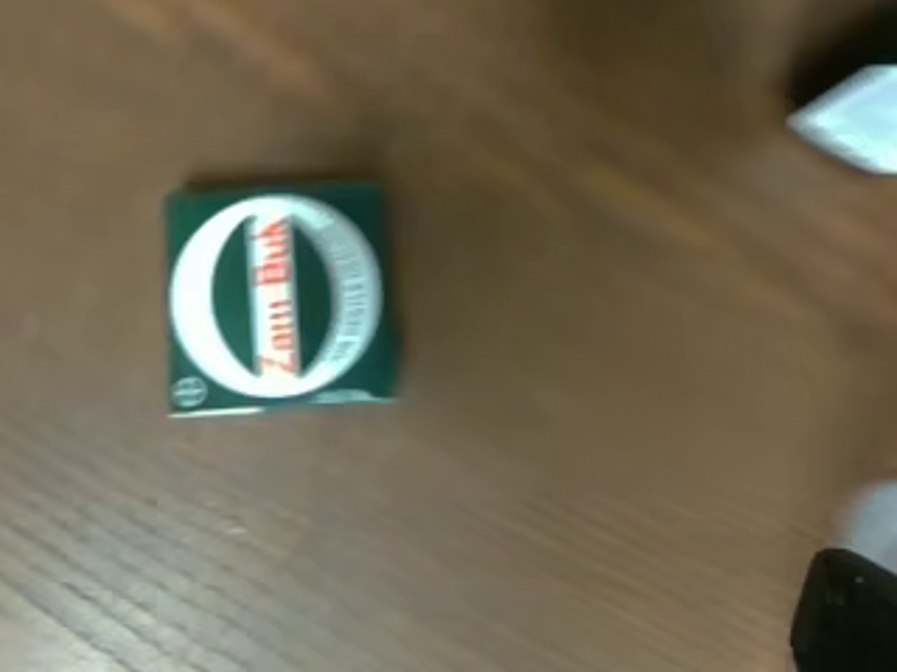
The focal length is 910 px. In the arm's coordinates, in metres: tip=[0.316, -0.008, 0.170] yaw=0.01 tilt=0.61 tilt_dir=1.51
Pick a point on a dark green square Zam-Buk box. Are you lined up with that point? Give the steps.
Dark green square Zam-Buk box: pixel (284, 326)
Going straight down, the gripper lands at: (311, 487)
Error right in the image: about -0.009 m
Error up in the image: about 0.046 m
Image right, in the arm's axes = (cos(yaw), sin(yaw)) = (cos(0.01), sin(0.01)) = (1.000, 0.010)
Image up, in the arm's axes = (-sin(yaw), cos(yaw)) = (-0.010, 1.000)
Move = error right * image right + error up * image up = -0.009 * (1.000, 0.010) + 0.046 * (-0.010, 1.000) = (-0.009, 0.046) m
New position = tip + move = (0.316, -0.008) + (-0.009, 0.046) = (0.307, 0.038) m
Length of the move = sqrt((-0.009)^2 + 0.046^2) = 0.047 m
Lined up (within 0.02 m)? 0.047 >= 0.02, so no
